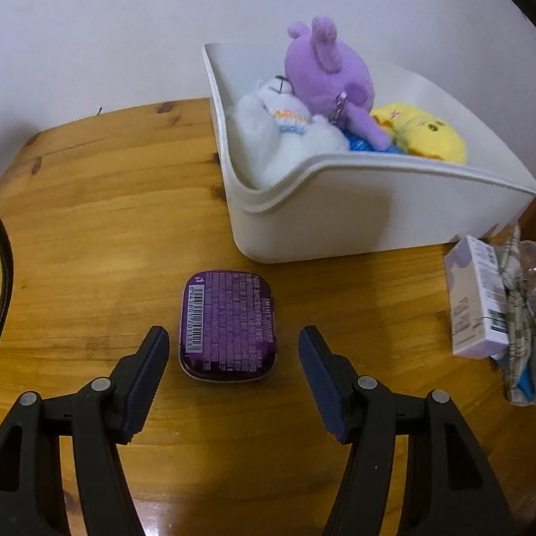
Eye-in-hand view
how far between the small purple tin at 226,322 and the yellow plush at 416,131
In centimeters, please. Roughly 20.2 centimeters in a straight line.
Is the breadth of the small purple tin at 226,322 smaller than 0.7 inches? No
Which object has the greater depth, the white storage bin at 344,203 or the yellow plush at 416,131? The yellow plush is the more distant one.
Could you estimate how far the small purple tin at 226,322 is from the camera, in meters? 0.121 meters, roughly.
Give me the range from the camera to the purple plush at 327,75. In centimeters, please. Roughly 13.9 centimeters.
